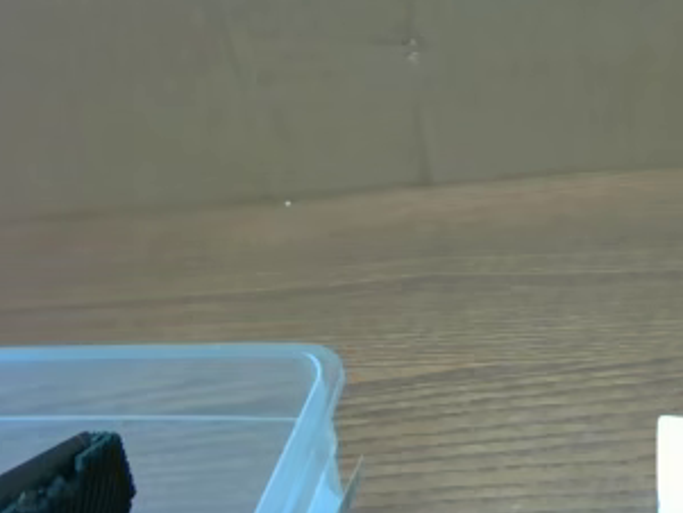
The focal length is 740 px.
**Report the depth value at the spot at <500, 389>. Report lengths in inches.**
~15.5 inches.

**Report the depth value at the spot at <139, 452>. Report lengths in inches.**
~13.5 inches.

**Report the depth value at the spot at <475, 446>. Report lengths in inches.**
~14.3 inches.

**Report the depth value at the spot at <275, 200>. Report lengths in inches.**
~27.0 inches.

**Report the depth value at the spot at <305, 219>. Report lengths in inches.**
~25.1 inches.

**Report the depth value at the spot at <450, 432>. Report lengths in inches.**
~14.8 inches.

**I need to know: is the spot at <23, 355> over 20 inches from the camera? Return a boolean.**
False

